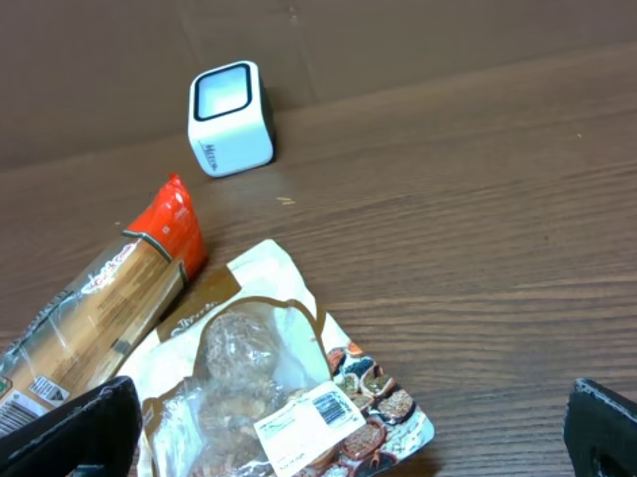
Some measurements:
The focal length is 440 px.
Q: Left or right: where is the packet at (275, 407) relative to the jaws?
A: It's left for the packet at (275, 407).
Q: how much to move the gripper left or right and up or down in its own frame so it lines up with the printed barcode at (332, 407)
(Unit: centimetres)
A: You'd move 1.0 centimetres left and 10.0 centimetres down.
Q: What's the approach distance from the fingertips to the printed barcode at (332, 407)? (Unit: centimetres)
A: 9.8 centimetres from the fingertips.
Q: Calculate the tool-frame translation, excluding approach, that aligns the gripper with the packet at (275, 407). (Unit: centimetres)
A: Move the gripper 4.1 centimetres left and 11.0 centimetres down.
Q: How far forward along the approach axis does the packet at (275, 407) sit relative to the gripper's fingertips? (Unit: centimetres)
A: Roughly 10.7 centimetres.
